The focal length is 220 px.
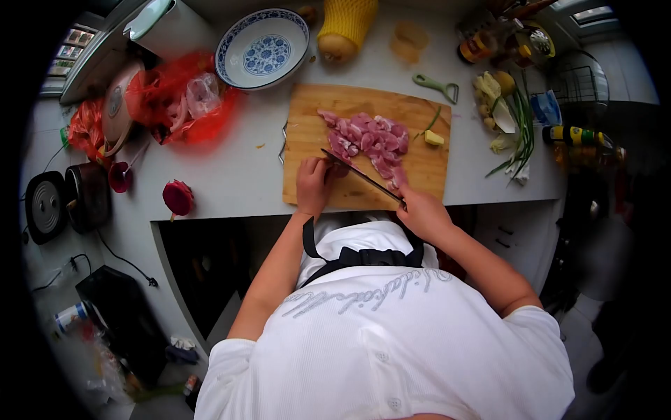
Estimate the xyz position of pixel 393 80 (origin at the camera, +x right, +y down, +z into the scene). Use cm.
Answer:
(11.2, -31.7, 45.8)

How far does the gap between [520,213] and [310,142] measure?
1.075 m

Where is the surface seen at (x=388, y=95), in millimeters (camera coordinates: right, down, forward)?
(92, -257, 437)

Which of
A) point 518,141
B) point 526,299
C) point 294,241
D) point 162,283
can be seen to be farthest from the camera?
point 162,283

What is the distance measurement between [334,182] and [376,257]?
20.7cm

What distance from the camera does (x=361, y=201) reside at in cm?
49.3

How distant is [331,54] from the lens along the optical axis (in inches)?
14.76

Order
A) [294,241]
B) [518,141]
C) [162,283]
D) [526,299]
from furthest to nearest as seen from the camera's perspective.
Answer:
[162,283] → [518,141] → [294,241] → [526,299]

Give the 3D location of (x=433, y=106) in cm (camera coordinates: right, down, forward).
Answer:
(20.8, -24.9, 45.2)

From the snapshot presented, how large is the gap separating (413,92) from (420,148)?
0.147 meters

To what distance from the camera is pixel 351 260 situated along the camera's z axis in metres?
0.331

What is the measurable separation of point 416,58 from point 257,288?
609 millimetres

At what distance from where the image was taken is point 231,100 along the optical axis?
16.44 inches

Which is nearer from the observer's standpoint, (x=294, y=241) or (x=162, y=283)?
(x=294, y=241)

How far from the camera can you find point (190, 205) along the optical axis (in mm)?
436

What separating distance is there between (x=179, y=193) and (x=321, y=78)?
0.449 metres

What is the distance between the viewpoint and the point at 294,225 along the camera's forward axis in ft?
1.411

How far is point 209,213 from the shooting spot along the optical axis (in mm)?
496

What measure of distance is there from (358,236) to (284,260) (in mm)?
142

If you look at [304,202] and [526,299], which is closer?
[526,299]

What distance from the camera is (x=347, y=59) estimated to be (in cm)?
39.9

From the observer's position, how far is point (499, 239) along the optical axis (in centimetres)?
104.2
